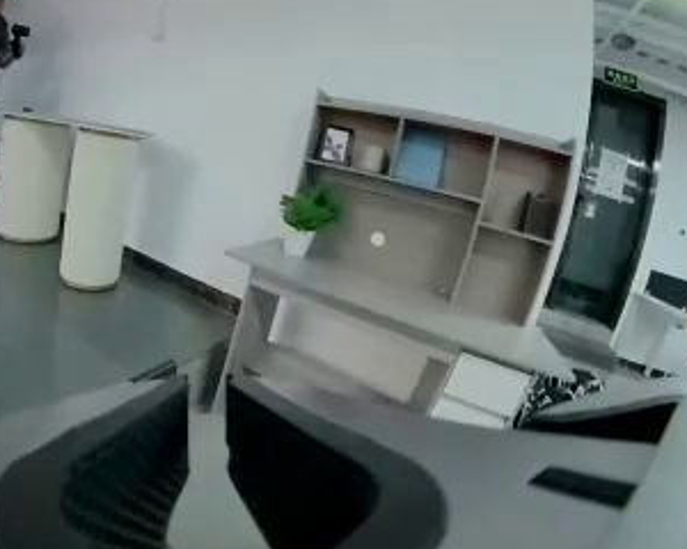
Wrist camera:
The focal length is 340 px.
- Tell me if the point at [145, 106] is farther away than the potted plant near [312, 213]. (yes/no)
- yes
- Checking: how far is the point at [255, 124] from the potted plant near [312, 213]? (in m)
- 0.55 m
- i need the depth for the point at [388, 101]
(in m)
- 1.24 m
